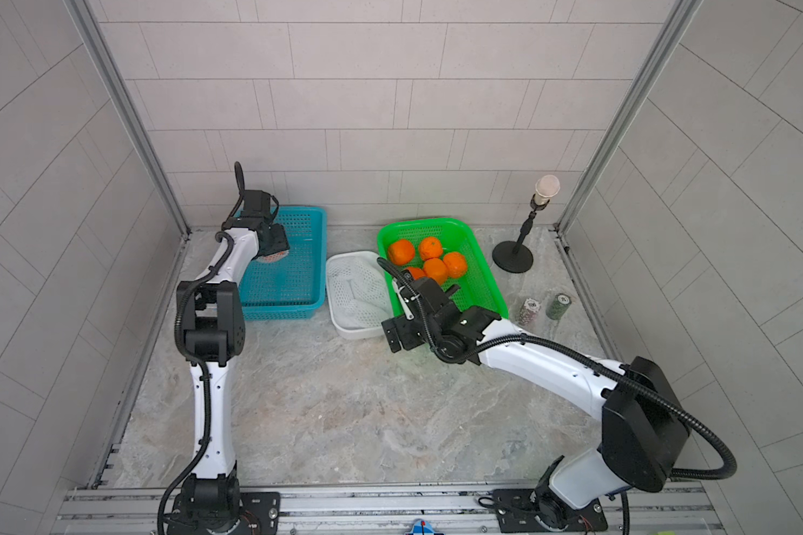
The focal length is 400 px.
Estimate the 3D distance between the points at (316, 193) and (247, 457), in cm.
70.7
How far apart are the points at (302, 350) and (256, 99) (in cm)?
61.3
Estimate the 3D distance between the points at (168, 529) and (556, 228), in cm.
124.5
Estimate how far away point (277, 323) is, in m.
1.012
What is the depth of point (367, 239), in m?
1.198
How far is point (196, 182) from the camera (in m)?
1.125
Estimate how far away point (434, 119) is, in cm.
99.6
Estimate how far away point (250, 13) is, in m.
0.813
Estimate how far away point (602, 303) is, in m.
1.087
